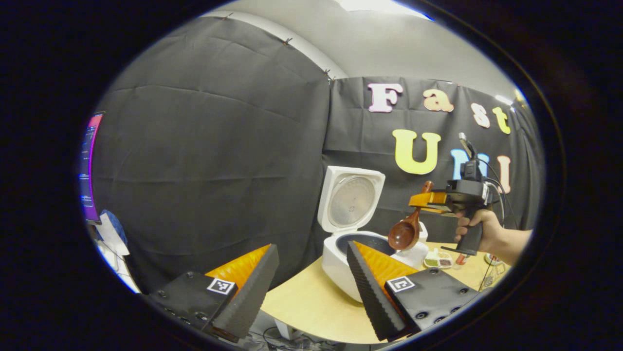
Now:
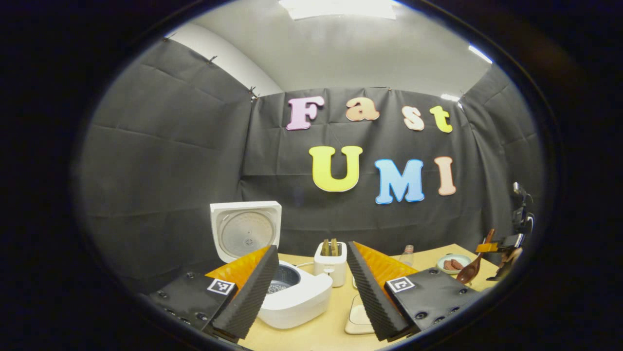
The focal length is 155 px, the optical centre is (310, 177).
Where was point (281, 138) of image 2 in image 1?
[364, 118]
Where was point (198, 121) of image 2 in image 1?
[285, 94]
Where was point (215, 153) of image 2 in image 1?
[301, 126]
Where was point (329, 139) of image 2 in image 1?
[410, 124]
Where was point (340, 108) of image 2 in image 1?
[418, 97]
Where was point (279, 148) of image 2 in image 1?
[362, 127]
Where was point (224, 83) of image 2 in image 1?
[303, 62]
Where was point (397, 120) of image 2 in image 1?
[468, 115]
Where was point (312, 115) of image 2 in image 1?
[393, 100]
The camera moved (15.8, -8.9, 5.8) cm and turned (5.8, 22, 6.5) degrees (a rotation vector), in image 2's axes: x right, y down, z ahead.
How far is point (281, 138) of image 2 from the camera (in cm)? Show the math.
Same point in image 1: (364, 118)
Lens distortion: too large to triangulate
Depth ≈ 121.9 cm
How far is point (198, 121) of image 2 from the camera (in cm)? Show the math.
Same point in image 1: (285, 94)
Lens distortion: too large to triangulate
Depth ≈ 76.5 cm
